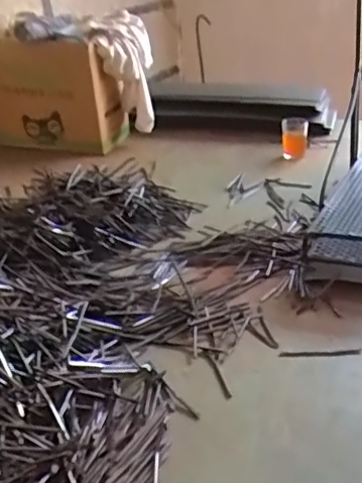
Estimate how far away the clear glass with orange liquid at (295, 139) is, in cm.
130.5
